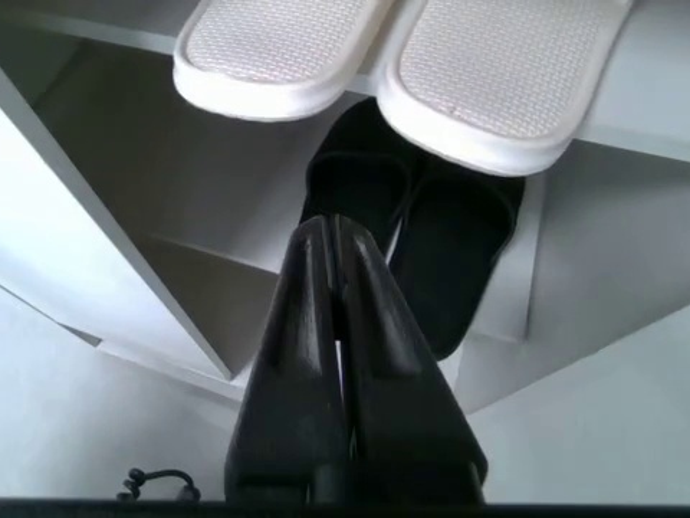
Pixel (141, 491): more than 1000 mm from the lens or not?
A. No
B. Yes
A. No
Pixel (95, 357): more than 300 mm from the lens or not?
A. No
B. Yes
B. Yes
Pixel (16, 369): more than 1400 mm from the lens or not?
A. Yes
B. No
B. No
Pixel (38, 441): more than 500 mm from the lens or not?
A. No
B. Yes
B. Yes
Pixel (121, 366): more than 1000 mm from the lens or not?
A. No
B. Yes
A. No
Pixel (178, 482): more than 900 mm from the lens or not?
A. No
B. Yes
A. No
